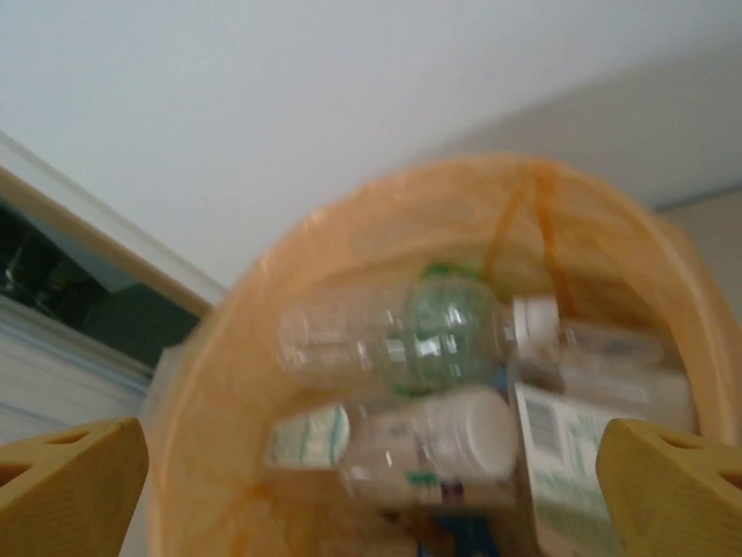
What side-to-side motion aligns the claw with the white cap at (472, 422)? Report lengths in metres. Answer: 0.045 right
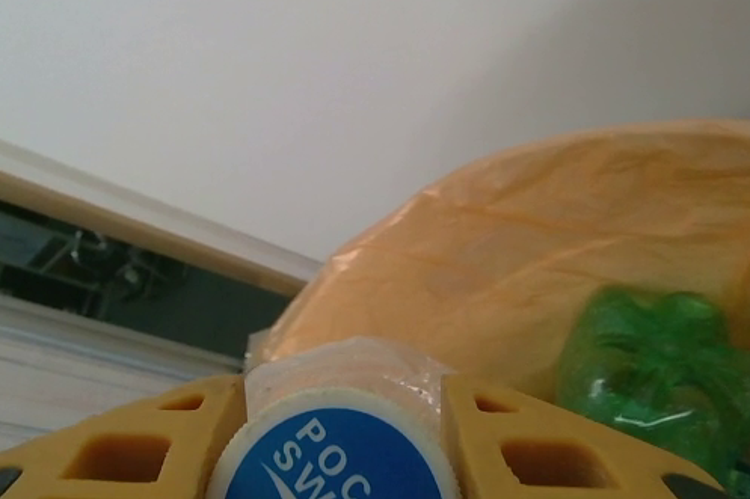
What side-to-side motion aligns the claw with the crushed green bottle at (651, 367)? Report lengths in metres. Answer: 0.094 right
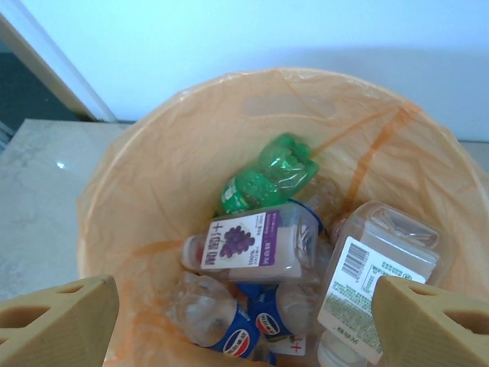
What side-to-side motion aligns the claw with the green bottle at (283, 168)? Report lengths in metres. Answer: 0.037 right
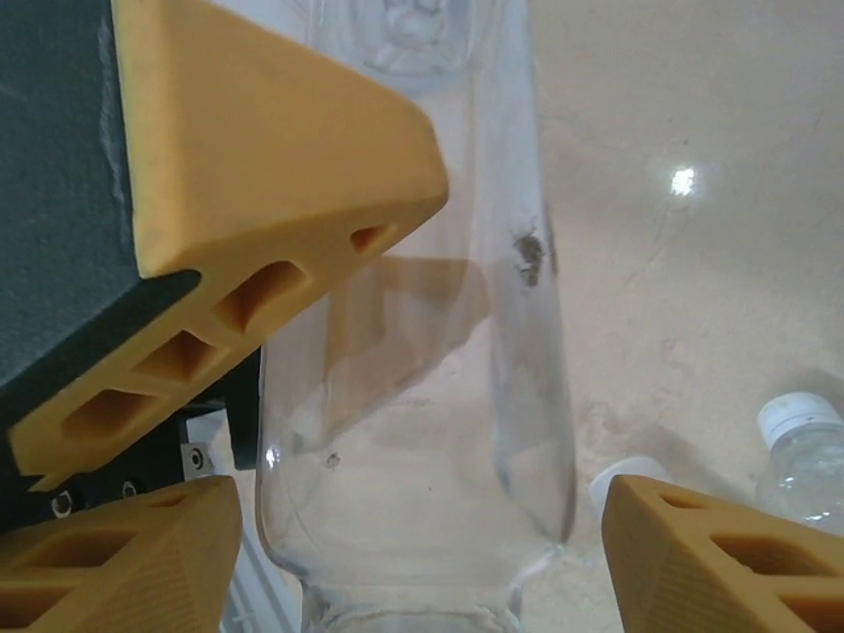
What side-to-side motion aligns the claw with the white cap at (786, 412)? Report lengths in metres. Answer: 0.158 right
